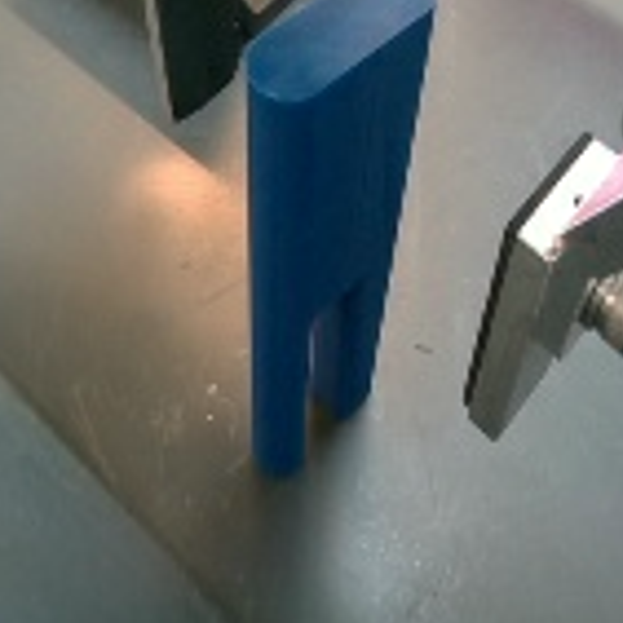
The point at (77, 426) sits 19.8 cm from the camera.
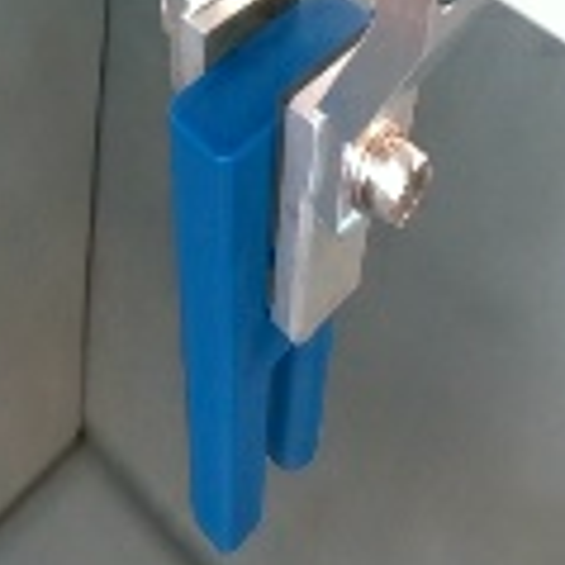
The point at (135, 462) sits 30.2 cm from the camera.
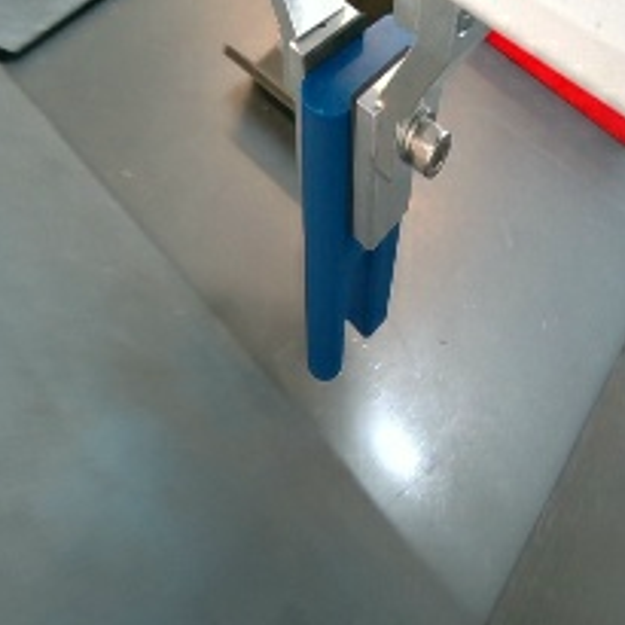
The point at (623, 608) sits 20.3 cm from the camera.
